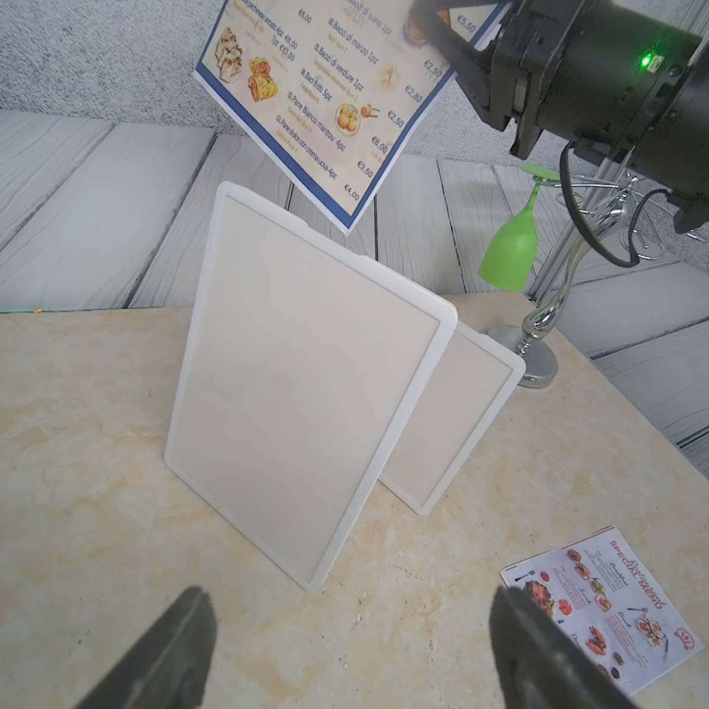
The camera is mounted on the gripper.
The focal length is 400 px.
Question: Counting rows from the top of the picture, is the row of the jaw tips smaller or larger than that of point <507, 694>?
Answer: Smaller

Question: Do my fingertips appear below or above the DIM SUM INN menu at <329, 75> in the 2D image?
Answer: Below

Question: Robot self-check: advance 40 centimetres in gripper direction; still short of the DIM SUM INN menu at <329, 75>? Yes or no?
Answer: No

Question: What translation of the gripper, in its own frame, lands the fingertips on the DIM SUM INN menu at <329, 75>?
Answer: 0.7 centimetres left, 13.5 centimetres up, 24.7 centimetres forward

